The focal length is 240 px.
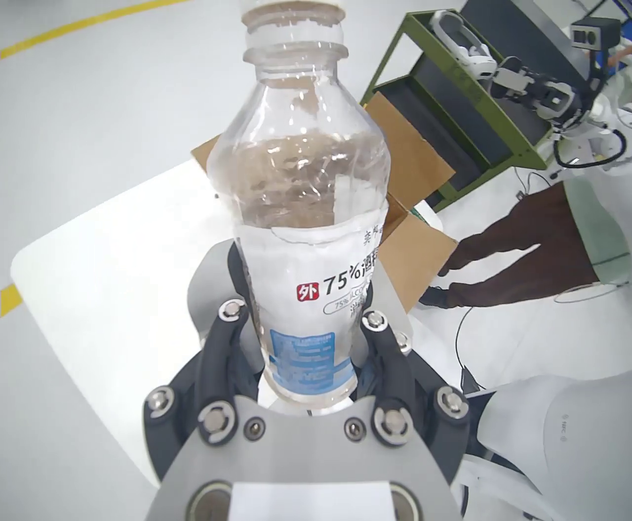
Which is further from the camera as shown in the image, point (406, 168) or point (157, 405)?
point (406, 168)

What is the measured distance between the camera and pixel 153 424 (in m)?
0.061

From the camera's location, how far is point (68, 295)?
464 millimetres

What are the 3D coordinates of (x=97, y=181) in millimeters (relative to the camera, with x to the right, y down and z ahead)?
(-1082, -423, 1151)

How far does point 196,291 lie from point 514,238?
1.101 metres

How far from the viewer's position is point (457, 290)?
111.0cm

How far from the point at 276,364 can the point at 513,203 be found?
2571 mm

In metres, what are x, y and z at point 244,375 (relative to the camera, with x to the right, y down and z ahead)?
(-0.023, 0.040, 0.084)

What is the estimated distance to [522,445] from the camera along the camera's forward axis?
34.8 cm

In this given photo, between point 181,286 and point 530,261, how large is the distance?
1.086 meters

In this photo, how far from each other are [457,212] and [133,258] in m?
1.972

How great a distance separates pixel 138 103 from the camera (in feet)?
4.354

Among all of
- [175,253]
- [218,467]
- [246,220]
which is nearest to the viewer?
[218,467]

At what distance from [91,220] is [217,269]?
2.038 ft

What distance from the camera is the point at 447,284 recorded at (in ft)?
4.771

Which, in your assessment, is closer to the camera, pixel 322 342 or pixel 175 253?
pixel 322 342

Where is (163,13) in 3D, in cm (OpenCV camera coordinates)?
(-107.2, -186.4, 156.6)

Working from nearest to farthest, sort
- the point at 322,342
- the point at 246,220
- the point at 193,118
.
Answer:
the point at 246,220, the point at 322,342, the point at 193,118

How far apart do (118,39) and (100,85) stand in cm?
44.7

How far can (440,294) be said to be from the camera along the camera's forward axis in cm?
121.9

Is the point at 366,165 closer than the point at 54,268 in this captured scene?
Yes

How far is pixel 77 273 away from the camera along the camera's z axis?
18.90 inches

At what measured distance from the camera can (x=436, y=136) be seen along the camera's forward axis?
1.216 meters
